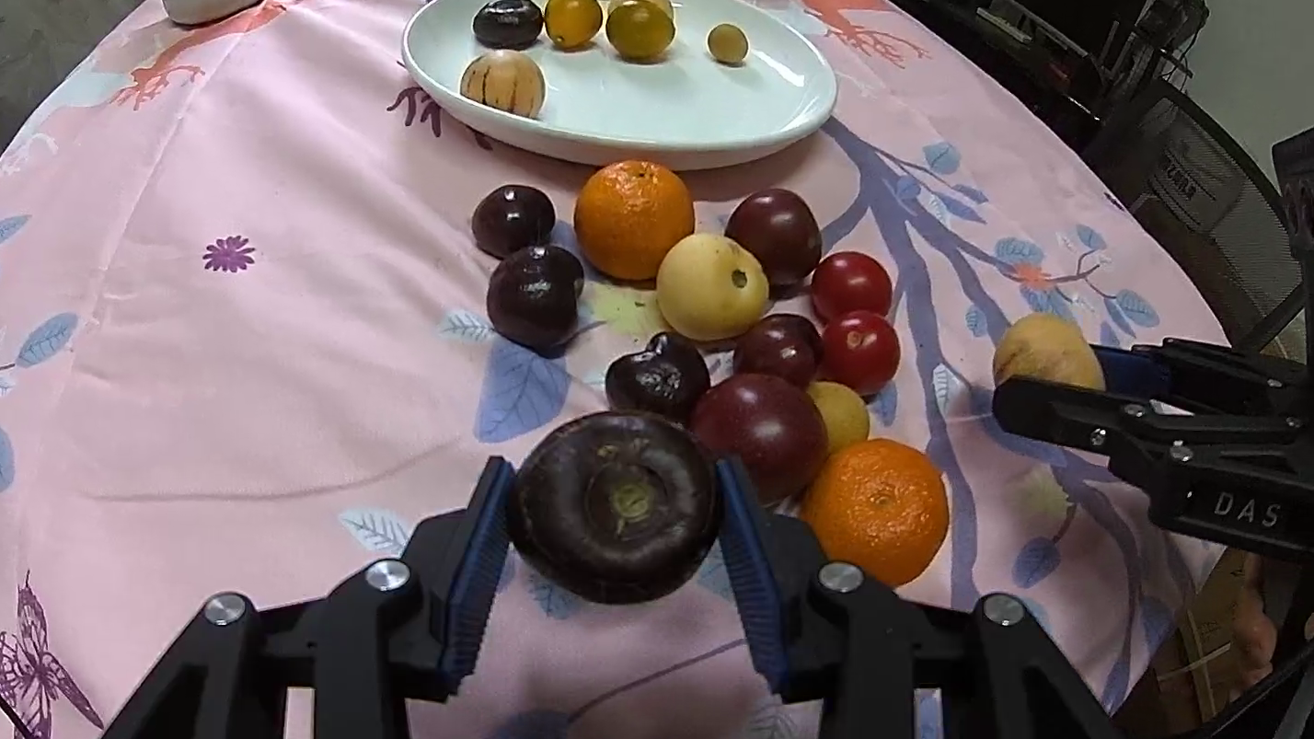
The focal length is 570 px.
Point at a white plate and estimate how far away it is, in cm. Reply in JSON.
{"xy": [681, 111], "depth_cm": 29.9}
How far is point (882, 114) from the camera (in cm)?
34.3
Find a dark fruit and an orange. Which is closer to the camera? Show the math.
Dark fruit: pixel (614, 511), depth ~ 10.6 cm
Orange: pixel (875, 506), depth ~ 13.6 cm
Comparison: 10.6 < 13.6
Closer to the camera: dark fruit
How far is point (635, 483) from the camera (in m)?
0.109
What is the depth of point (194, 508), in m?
0.139
